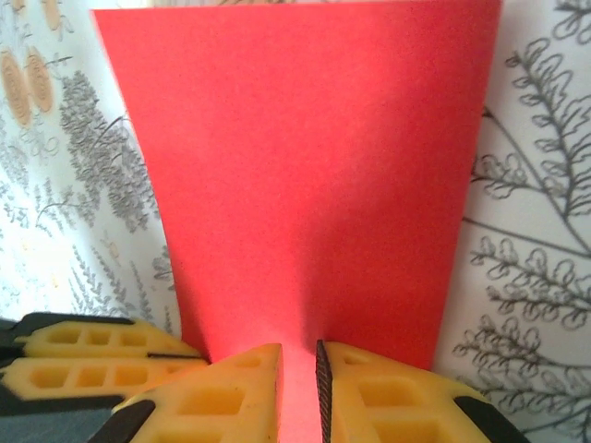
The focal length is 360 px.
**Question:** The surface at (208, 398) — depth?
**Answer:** 0.069 meters

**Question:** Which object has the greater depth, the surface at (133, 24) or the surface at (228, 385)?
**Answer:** The surface at (133, 24)

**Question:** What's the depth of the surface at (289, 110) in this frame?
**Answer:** 0.075 meters

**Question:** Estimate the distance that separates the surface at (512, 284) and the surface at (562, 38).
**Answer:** 0.038 meters

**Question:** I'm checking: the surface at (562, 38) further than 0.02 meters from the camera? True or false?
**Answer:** True

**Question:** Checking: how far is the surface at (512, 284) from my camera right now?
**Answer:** 0.062 meters

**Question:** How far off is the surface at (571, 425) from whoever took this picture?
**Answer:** 0.062 meters

